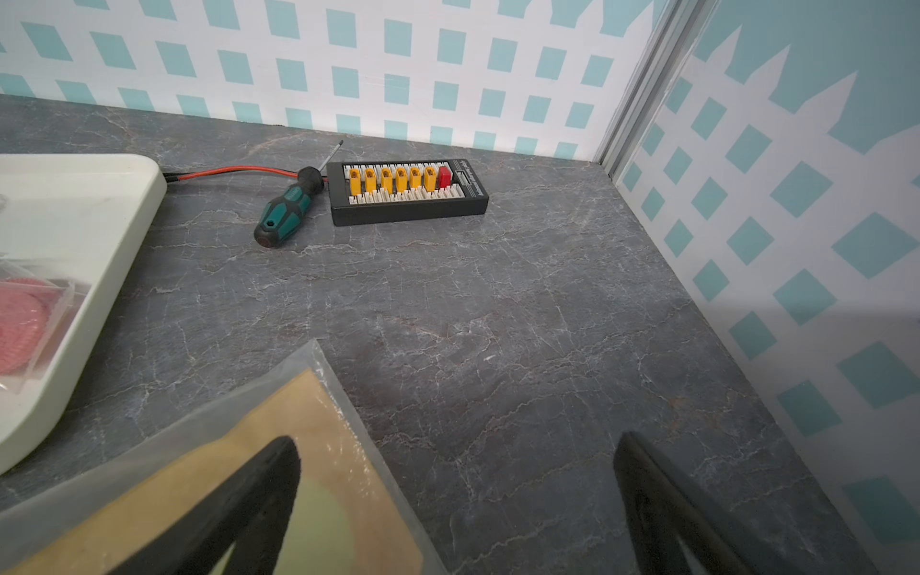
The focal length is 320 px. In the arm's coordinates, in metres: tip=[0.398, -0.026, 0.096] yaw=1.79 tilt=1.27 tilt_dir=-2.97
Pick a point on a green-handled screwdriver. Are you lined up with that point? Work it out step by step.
Green-handled screwdriver: at (282, 214)
Where the gripper would land if lowered vertically: (428, 528)
Gap right in the picture ≈ -0.125 m
Gap up in the picture ≈ 0.174 m
Picture right, in the arm's axes = (cos(yaw), sin(yaw)) = (cos(1.79), sin(1.79)) = (-0.217, 0.976)
Picture up, in the arm's axes = (-sin(yaw), cos(yaw)) = (-0.976, -0.217)
Move = gap right × picture right + gap up × picture up = -0.125 × (-0.217, 0.976) + 0.174 × (-0.976, -0.217) = (-0.143, -0.160) m
New position = tip + move = (0.398, -0.026) + (-0.143, -0.160) = (0.255, -0.186) m
Distance to move = √((-0.143)² + (-0.160)²) = 0.215 m
Lined up (within 0.02 m)? 0.215 ≥ 0.02, so no
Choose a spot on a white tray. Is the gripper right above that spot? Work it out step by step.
White tray: at (81, 202)
Where the gripper would land if lowered vertically: (428, 528)
Gap right in the picture ≈ -0.281 m
Gap up in the picture ≈ 0.180 m
Picture right, in the arm's axes = (cos(yaw), sin(yaw)) = (cos(1.79), sin(1.79)) = (-0.217, 0.976)
Picture up, in the arm's axes = (-sin(yaw), cos(yaw)) = (-0.976, -0.217)
Move = gap right × picture right + gap up × picture up = -0.281 × (-0.217, 0.976) + 0.180 × (-0.976, -0.217) = (-0.115, -0.313) m
New position = tip + move = (0.398, -0.026) + (-0.115, -0.313) = (0.283, -0.339) m
Distance to move = √((-0.115)² + (-0.313)²) = 0.333 m
Lined up (within 0.02 m)? 0.333 ≥ 0.02, so no
